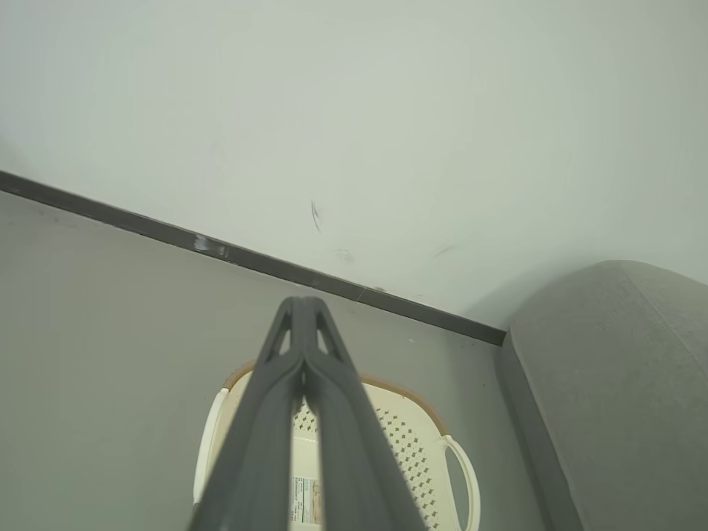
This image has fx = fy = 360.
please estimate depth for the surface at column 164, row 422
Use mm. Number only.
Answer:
467
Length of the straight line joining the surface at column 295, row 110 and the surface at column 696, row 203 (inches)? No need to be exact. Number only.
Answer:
26
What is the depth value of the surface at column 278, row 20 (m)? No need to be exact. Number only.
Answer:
0.46
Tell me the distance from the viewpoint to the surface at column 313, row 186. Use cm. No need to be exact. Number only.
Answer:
62
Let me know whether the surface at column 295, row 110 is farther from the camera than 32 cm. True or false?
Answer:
True.
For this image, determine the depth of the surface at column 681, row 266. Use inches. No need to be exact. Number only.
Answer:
28
